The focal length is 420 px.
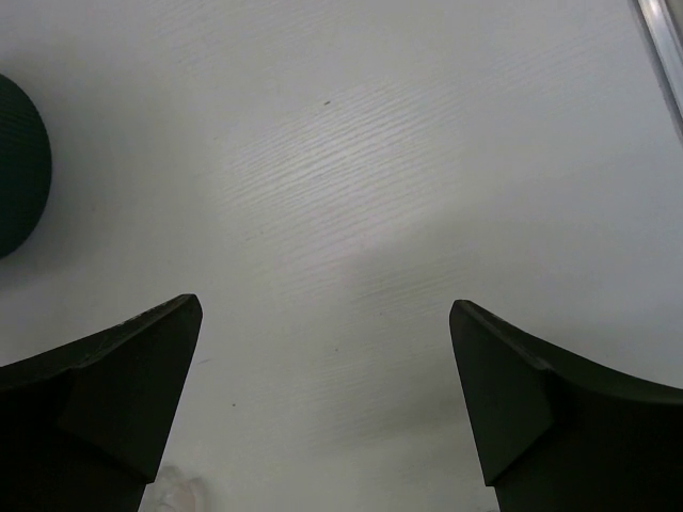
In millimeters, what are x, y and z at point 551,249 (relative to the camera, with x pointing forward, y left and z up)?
(261, -131, 8)

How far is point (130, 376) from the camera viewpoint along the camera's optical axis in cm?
10.4

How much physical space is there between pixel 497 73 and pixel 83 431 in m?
0.279

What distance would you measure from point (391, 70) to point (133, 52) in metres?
0.197

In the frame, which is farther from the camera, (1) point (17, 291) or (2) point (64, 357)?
(1) point (17, 291)

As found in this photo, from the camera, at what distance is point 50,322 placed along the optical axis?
34.4 cm

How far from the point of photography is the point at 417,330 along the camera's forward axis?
28.1 centimetres

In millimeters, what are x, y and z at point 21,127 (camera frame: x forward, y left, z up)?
(315, 244, 103)

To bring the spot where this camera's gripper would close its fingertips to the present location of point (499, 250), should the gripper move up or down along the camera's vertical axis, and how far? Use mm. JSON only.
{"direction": "up", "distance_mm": 24}

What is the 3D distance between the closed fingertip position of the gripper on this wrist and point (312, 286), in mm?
146

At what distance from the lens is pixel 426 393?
282 millimetres

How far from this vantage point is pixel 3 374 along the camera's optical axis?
0.080 metres

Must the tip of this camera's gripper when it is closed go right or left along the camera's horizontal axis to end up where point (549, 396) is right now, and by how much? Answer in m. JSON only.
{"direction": "right", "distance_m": 0.045}

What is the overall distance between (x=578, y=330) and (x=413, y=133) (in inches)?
6.43

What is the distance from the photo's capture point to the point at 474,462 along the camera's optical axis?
0.913ft

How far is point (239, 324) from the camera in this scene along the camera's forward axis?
30.8 centimetres

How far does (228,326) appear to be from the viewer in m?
0.310

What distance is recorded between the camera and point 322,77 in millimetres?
285

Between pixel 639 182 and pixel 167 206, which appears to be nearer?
pixel 639 182

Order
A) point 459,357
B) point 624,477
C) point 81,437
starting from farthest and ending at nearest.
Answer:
point 459,357 → point 81,437 → point 624,477

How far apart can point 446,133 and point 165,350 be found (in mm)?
219

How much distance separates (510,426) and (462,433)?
202 mm

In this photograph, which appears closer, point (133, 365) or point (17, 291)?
point (133, 365)

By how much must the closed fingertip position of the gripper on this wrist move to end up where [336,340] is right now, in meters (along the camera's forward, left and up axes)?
(0.144, -0.003, -0.038)

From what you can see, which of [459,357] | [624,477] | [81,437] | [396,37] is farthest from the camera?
[396,37]

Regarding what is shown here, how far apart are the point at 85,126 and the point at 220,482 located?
0.297 meters

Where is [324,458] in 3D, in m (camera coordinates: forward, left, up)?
(0.300, 0.012, -0.141)
